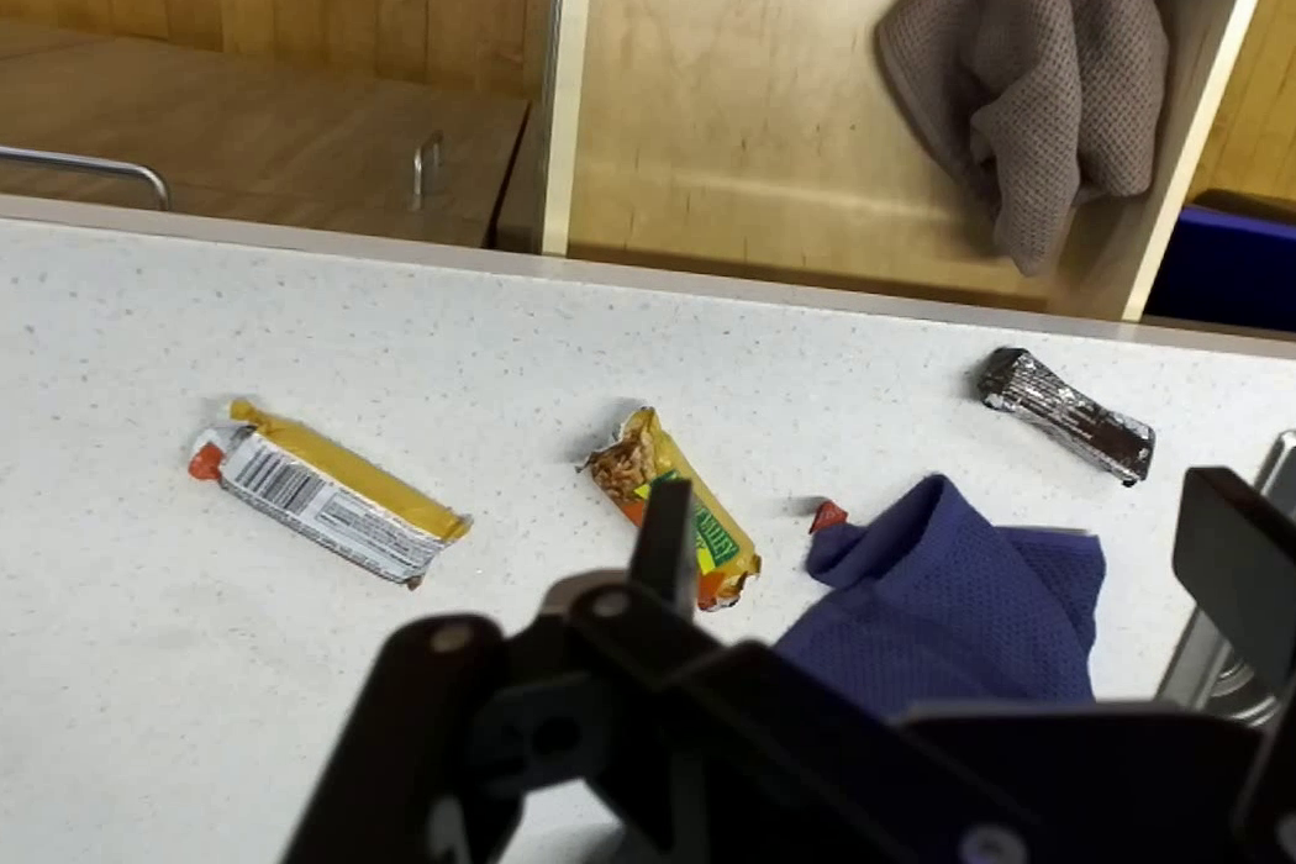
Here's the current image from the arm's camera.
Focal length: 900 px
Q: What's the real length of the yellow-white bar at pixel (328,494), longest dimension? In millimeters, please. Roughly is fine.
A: 119 mm
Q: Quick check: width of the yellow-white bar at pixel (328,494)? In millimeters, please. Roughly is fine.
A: 45 mm
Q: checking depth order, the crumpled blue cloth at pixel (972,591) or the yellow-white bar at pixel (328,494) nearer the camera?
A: the yellow-white bar
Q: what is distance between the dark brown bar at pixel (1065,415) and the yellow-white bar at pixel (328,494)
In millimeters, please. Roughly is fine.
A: 369 mm
